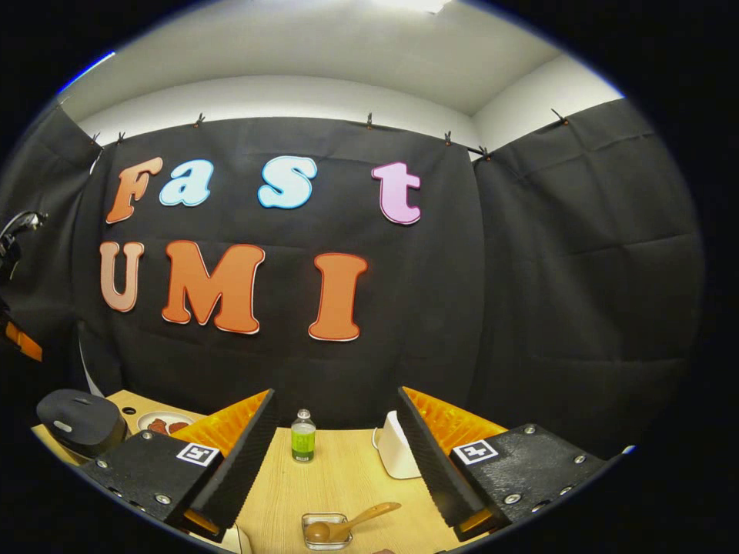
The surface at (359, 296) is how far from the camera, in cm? About 77.8 cm
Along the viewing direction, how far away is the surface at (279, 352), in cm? About 69.3 cm
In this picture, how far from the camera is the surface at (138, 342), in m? About 0.561 m
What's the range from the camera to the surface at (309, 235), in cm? About 76.1 cm
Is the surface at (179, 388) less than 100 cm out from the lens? Yep
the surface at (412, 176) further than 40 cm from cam Yep
